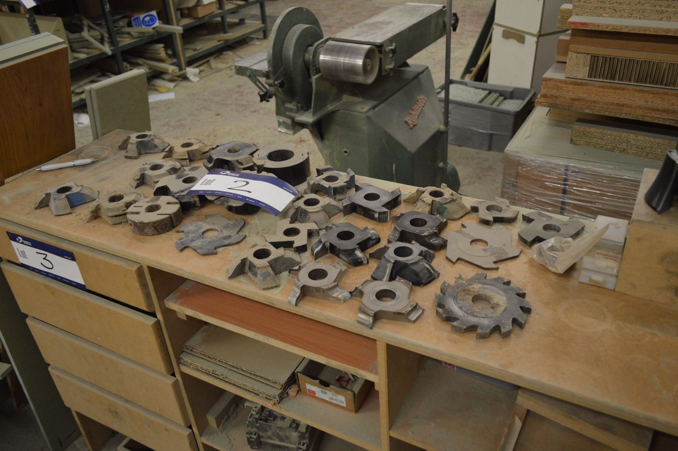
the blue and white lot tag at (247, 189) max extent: 0.20 meters
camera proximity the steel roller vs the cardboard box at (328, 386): the cardboard box
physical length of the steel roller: 0.16 meters
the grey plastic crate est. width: 0.34 meters
